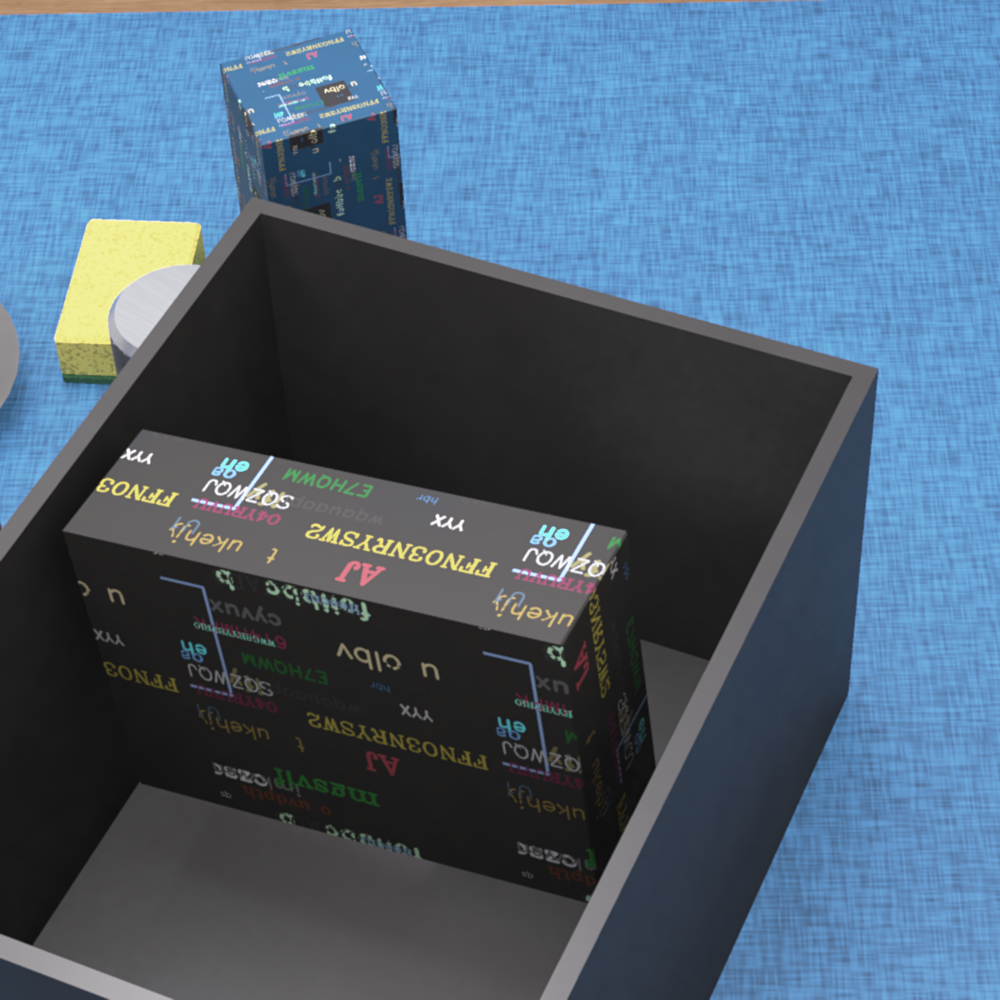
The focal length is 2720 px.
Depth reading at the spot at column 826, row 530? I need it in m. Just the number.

1.15

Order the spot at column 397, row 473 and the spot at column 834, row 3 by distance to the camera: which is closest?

spot at column 397, row 473

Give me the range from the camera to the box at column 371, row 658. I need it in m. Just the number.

1.08

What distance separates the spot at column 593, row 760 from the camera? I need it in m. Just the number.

1.08

